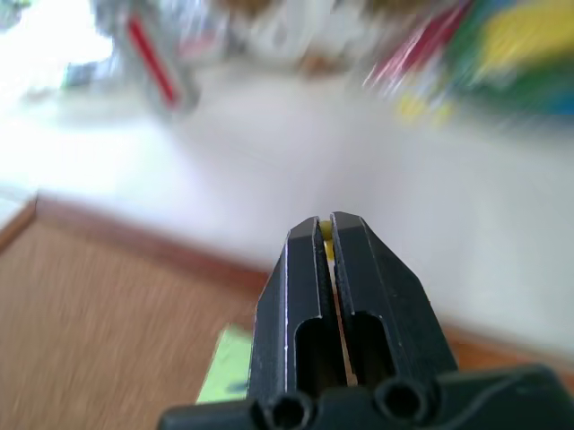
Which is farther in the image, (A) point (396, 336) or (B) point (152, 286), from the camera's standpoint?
(B) point (152, 286)

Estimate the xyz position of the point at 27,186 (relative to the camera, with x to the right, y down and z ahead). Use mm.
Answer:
(-203, -22, 279)

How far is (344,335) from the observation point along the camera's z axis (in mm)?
70

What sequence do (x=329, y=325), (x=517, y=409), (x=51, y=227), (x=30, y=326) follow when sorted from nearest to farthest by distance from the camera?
1. (x=517, y=409)
2. (x=329, y=325)
3. (x=30, y=326)
4. (x=51, y=227)

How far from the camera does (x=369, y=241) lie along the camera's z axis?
0.078 meters

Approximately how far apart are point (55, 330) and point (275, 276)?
0.171 m

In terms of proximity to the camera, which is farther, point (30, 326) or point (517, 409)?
point (30, 326)

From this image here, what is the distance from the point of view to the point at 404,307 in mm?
63

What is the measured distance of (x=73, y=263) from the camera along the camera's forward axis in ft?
0.707

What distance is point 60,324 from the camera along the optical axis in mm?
189

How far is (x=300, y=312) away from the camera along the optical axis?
65 millimetres

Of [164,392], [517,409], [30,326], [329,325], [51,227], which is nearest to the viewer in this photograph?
[517,409]

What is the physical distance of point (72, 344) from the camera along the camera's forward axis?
0.181m

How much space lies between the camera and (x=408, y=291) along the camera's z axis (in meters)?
0.067

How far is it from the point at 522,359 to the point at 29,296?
26.2cm

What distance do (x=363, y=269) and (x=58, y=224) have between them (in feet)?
0.791

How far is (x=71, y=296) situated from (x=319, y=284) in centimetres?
18.4

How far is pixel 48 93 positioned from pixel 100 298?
258 mm

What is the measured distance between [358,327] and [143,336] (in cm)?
14.8

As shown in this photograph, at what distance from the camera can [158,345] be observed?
0.174 m

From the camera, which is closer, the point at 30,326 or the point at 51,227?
the point at 30,326

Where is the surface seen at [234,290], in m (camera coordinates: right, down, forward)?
(-0.026, 0.041, 0.190)

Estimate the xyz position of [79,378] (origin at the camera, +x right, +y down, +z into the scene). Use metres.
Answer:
(-0.098, 0.080, 0.170)
